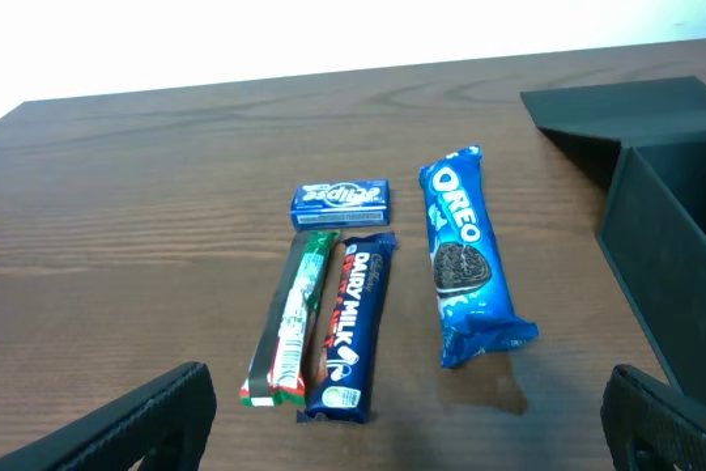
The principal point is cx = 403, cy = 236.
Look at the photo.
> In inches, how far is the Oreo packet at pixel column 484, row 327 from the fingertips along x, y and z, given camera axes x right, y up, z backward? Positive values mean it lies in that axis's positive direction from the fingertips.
(1.7, -0.6, -5.3)
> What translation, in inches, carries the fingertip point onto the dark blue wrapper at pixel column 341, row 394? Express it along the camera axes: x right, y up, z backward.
(-1.3, -2.0, -5.1)
